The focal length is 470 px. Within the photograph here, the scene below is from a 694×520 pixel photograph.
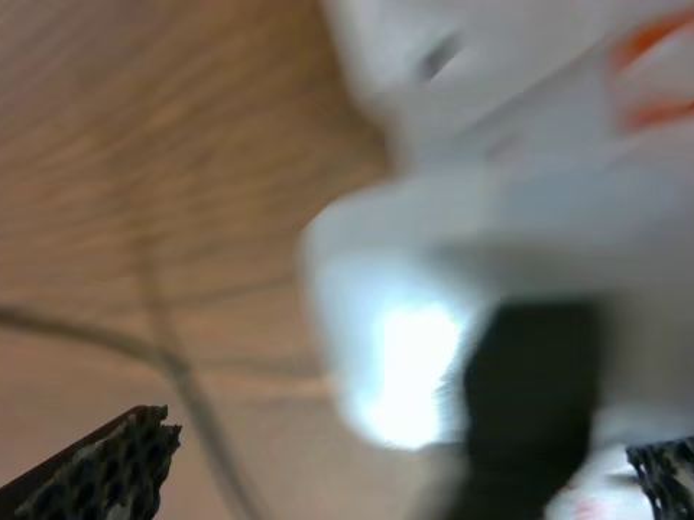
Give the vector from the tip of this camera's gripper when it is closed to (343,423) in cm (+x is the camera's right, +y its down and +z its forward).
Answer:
(-0.8, 2.7, 8.2)

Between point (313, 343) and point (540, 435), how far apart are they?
0.106 meters

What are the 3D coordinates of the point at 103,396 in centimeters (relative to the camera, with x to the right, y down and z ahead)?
(-12.8, 7.2, 25.6)

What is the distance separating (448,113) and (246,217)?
0.089 m

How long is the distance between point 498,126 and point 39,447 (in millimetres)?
366

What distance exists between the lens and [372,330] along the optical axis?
0.282 feet

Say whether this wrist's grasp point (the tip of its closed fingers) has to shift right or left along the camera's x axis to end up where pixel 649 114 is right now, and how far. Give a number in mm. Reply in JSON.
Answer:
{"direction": "right", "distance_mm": 45}

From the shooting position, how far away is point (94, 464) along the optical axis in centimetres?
7.6

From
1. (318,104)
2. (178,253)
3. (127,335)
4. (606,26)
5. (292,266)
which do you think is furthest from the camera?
(127,335)

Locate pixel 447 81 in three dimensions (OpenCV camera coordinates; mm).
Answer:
(19, -33, 86)

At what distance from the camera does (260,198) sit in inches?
6.02

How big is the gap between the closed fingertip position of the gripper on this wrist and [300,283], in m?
0.073

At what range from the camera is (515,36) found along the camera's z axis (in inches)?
3.04

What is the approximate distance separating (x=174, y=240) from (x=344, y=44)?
10.0cm

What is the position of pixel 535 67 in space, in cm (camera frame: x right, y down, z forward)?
(3.3, -3.3, 7.8)

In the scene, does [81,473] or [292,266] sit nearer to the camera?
[81,473]

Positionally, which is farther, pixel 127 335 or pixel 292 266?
pixel 127 335

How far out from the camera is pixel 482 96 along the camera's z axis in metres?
0.085

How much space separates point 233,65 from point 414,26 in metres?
0.072

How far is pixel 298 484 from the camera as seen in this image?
0.205 metres

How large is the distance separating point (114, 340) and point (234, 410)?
7.1cm

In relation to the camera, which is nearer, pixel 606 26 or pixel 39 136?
pixel 606 26

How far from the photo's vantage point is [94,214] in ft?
0.648

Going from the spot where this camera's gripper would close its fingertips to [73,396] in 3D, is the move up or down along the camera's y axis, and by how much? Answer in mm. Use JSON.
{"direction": "down", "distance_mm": 42}

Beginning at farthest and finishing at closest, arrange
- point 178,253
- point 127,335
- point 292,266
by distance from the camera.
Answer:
point 127,335, point 178,253, point 292,266

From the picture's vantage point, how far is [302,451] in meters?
0.194

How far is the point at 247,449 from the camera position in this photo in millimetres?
213
